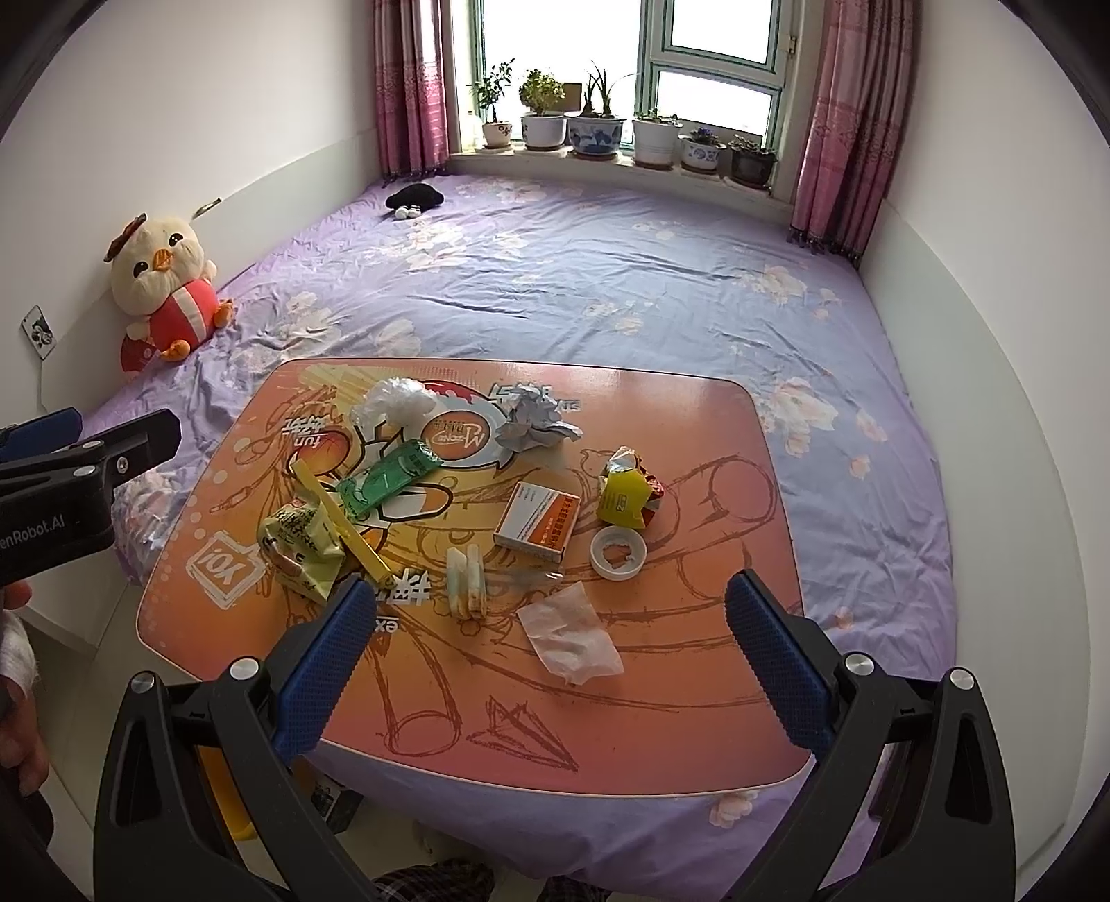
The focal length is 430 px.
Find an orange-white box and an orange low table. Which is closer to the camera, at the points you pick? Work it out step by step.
Orange-white box: pixel (538, 521), depth: about 30.1 cm
Orange low table: pixel (694, 736), depth: about 21.5 cm
Comparison: 21.5 < 30.1
Closer to the camera: orange low table
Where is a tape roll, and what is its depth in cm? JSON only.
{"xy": [618, 552], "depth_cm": 30.3}
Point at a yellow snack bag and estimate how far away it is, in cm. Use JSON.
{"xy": [299, 538], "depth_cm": 26.9}
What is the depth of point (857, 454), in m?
0.67
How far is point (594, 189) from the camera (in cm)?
147.9
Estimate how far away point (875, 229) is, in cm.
103.5
